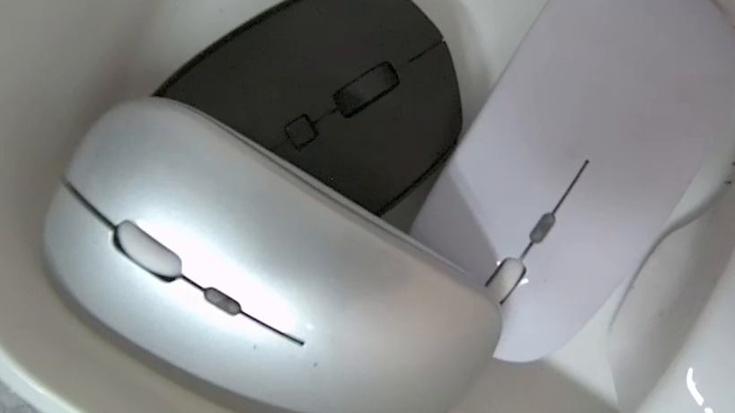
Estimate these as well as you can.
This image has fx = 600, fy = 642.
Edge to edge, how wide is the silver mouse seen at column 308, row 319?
5.1 centimetres
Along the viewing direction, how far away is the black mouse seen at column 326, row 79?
15.0 centimetres
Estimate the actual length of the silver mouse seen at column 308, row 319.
10.3 centimetres
